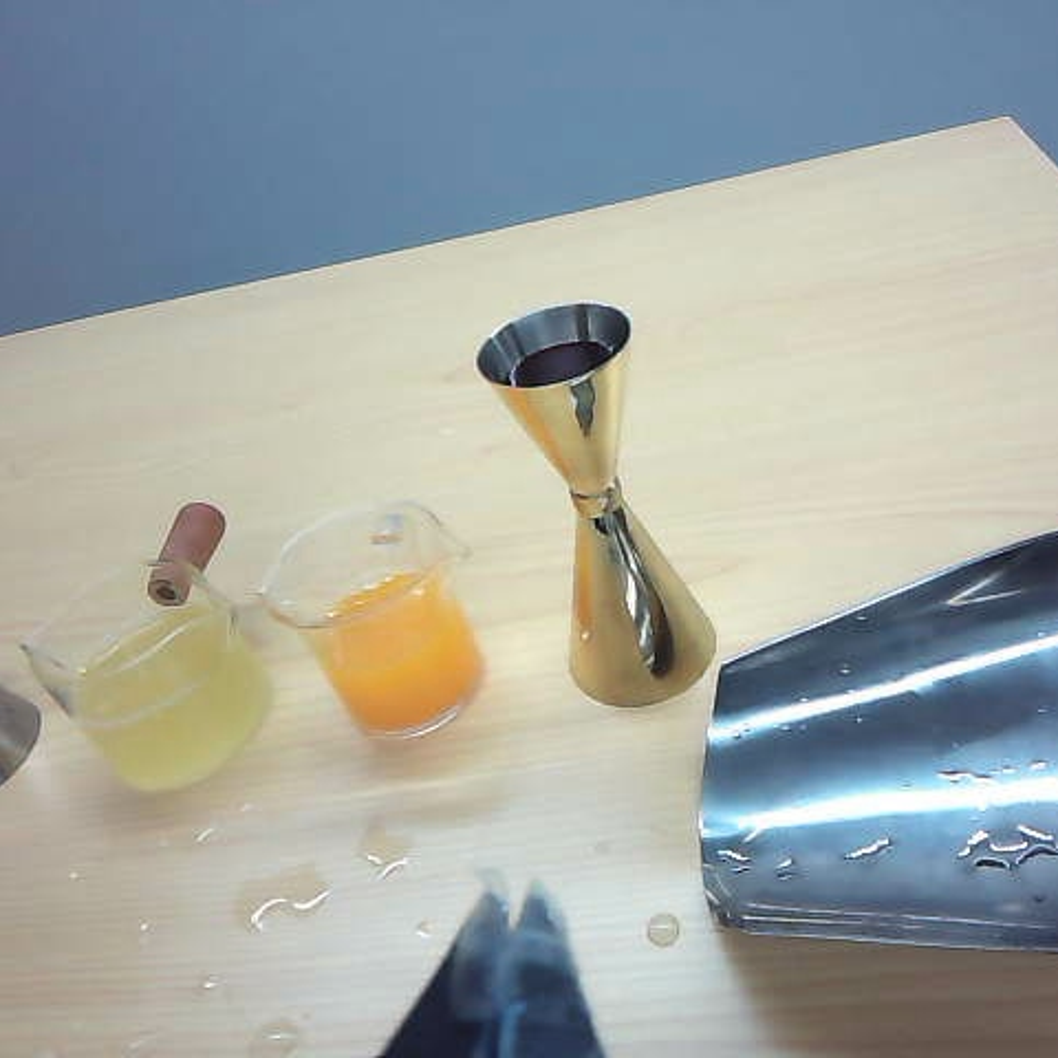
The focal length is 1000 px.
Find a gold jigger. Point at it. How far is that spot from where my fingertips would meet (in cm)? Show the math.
Where the fingertips would meet: at (516, 916), depth ≈ 9.6 cm
Gold jigger: at (556, 364), depth ≈ 27.5 cm
Forward = object depth - fingertip depth = 27.5 - 9.6 = 17.9 cm
Right of the fingertips ≈ -0.6 cm
Down from the fingertips ≈ -8.2 cm
Straight-line distance = √(forward² + right² + down²) = √(17.9² + (-0.6)² + (-8.2)²) = 19.7 cm
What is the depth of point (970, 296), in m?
0.484
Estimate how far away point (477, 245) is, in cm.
67.3
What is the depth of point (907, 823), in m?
0.277
